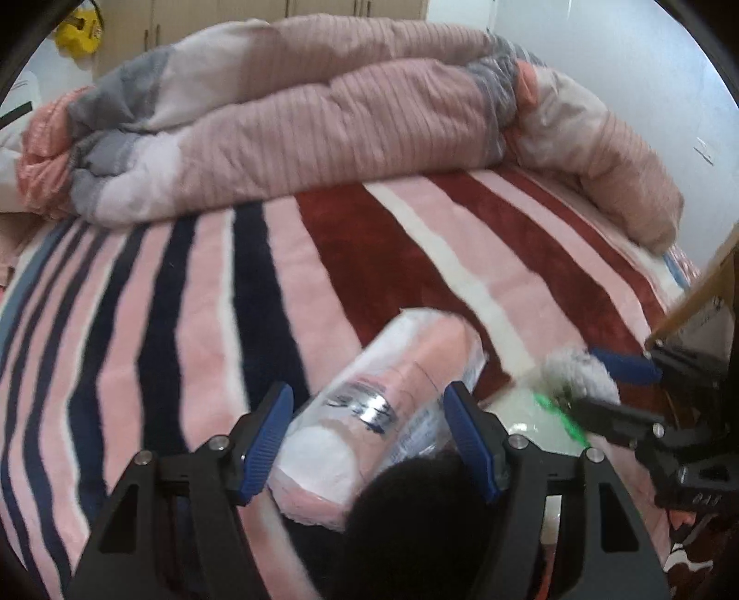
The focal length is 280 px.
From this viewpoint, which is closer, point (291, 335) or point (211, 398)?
point (211, 398)

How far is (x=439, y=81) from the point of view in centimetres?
24.8

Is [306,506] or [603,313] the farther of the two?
[603,313]

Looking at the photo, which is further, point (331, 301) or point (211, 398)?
point (331, 301)

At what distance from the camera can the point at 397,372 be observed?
0.375 feet

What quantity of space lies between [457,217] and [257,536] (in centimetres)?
28.0

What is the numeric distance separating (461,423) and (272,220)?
225 millimetres

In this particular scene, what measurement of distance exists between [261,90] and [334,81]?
0.296 feet

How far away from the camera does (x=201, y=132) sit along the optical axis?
0.738 ft

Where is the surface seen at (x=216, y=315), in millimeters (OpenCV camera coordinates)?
(-97, 2, 162)

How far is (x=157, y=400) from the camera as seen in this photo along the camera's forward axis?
122 mm

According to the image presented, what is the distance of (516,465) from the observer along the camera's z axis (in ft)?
0.204

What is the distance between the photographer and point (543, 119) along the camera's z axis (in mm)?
295

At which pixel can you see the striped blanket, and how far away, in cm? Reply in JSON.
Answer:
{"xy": [415, 258], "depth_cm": 20.4}

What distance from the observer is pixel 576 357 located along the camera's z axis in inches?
4.51

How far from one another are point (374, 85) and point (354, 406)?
1.062 ft

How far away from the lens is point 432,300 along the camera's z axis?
0.589ft

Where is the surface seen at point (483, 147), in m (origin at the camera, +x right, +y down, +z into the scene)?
(0.154, -0.221, 0.311)
